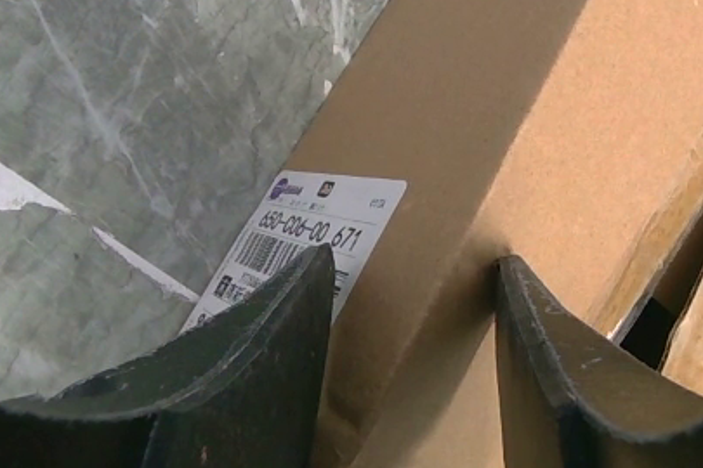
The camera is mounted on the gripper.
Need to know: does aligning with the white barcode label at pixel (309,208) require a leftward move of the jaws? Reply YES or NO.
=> YES
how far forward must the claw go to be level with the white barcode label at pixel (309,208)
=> 3.3cm
